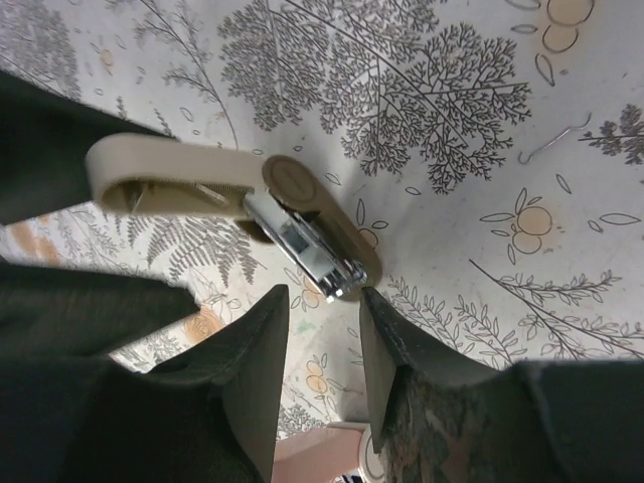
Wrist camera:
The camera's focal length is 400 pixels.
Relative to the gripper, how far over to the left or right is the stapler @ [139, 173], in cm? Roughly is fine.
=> 5 centimetres left
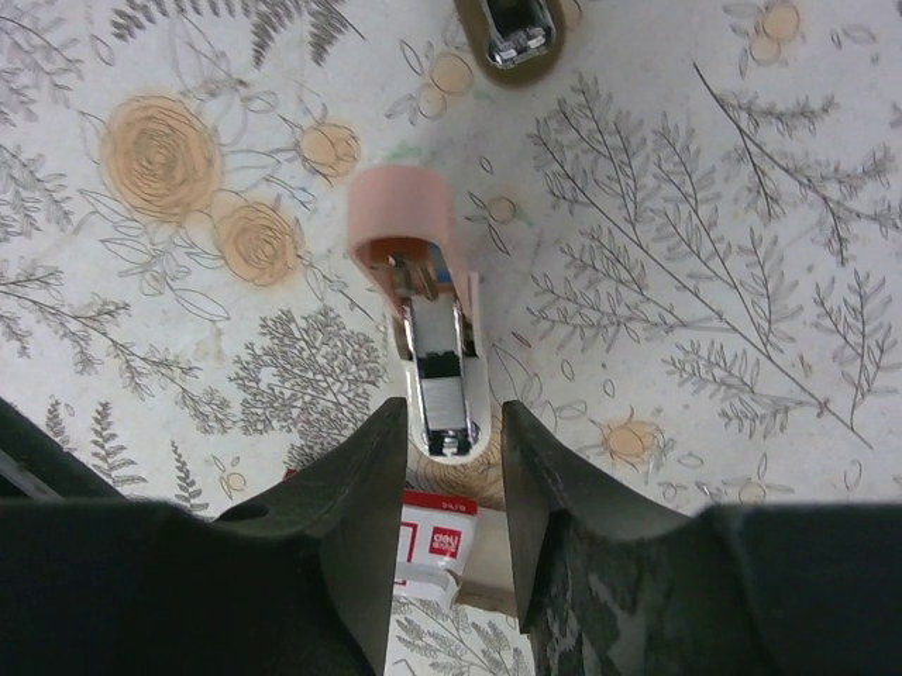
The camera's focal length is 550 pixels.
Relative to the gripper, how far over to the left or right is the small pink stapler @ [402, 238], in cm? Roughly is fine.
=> 1 centimetre left
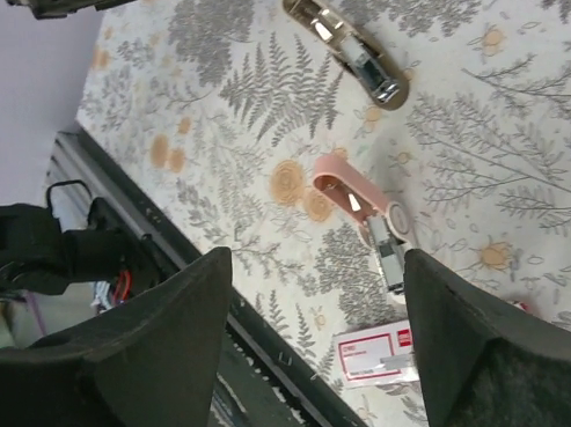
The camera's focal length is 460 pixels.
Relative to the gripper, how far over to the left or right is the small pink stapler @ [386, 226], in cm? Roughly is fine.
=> 4 centimetres right
